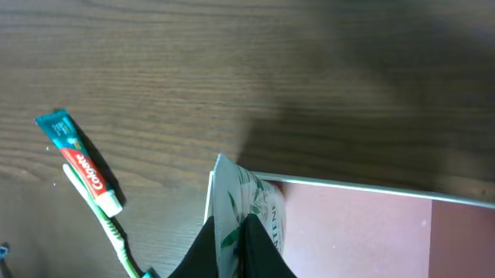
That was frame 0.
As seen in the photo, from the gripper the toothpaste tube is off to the left.
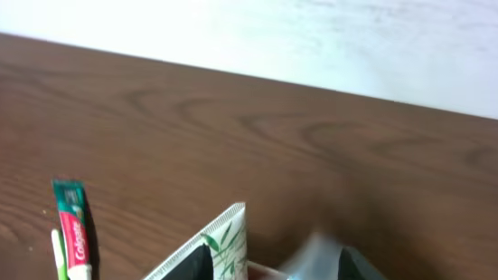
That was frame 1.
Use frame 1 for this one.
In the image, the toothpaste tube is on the left.
